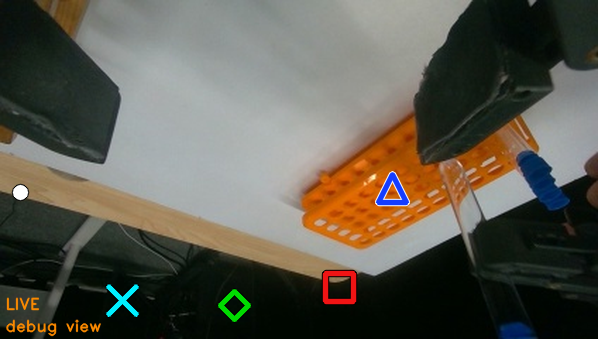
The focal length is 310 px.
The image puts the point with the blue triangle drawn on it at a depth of 13 inches.
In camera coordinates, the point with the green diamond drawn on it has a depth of 57 inches.
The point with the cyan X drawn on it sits 60 inches from the camera.
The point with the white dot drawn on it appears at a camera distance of 14 inches.
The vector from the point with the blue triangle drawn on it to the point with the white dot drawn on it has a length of 17 inches.
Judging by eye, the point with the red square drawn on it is 60 inches from the camera.
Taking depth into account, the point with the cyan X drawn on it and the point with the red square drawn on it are 43 inches apart.
